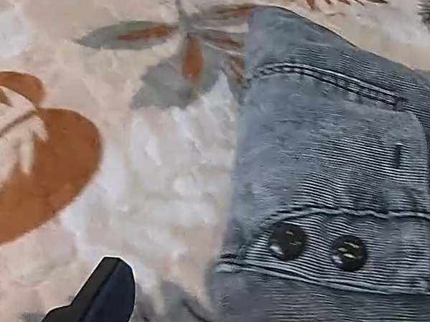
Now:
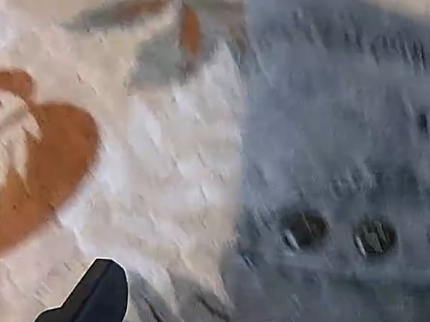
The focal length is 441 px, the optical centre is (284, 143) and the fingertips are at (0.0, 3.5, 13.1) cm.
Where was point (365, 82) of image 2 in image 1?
[349, 121]
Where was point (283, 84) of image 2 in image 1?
[274, 116]
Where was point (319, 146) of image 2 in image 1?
[304, 172]
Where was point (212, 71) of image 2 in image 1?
[210, 100]
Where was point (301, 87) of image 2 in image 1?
[291, 120]
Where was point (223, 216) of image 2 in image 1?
[212, 232]
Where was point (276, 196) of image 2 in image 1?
[264, 213]
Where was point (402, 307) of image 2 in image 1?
[372, 314]
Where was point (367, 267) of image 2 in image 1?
[342, 277]
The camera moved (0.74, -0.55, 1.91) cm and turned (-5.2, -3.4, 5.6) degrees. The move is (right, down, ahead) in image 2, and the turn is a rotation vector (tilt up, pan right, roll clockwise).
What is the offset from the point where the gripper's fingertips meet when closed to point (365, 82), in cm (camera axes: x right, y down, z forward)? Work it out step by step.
Match in image 1: (349, 121)
Lens distortion: too large to triangulate
Estimated depth ≈ 18.2 cm
Right of the camera = (x - centre x) * depth / focal length = (365 - 284) * 18.2 / 441 = 3.3 cm
Down from the camera = (y - centre y) * depth / focal length = (82 - 143) * 18.2 / 441 = -2.5 cm
Offset = (right, down, depth) - fingertips = (3.3, -2.5, 18.2) - (0.0, 3.5, 13.1) = (3.3, -6.0, 5.1) cm
Between the fingers? no
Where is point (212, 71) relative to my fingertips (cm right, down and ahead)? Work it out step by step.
Match in image 1: (210, 100)
Lens distortion: small
Corrected for the turn = (210, 100) rotated by (5.2, 3.4, -5.6) degrees = (230, 66)
Shift in x = 230 - 212 = 18 px
Pixels from centre = 230 - 284 = -54 px
Depth = (focal length * move right - pixels from centre * move ahead) / shift = (441 * 0.74 - (-54) * 1.91) / 18 = (326.34 - (-103.14)) / 18 = 429.48 / 18 = 23.9 cm
Right of the camera ≈ -4.0 cm
Down from the camera ≈ -4.0 cm
Offset = (right, down, depth) - fingertips = (-4.0, -4.0, 23.9) - (0.0, 3.5, 13.1) = (-4.0, -7.5, 10.8) cm
Between the fingers? no
